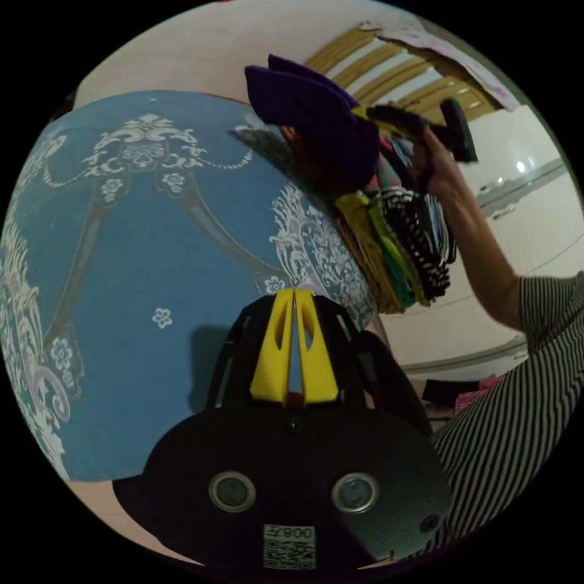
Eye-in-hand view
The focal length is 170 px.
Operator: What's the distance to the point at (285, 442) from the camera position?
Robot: ~4.2 centimeters
